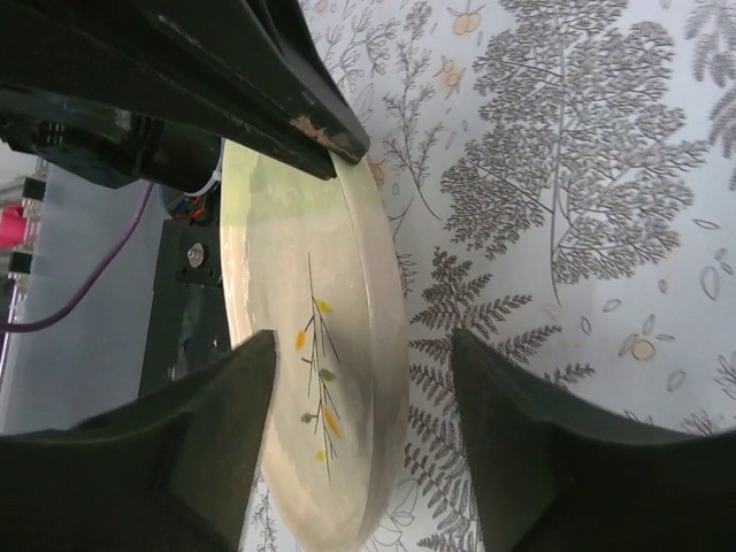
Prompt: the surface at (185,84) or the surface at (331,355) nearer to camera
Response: surface at (185,84)

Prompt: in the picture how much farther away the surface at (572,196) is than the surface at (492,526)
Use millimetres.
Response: 92

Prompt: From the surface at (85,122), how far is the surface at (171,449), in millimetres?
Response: 255

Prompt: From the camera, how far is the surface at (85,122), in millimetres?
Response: 253

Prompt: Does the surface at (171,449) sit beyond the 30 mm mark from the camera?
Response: yep

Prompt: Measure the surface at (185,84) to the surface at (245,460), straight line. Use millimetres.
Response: 85

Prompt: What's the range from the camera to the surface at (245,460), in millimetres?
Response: 107

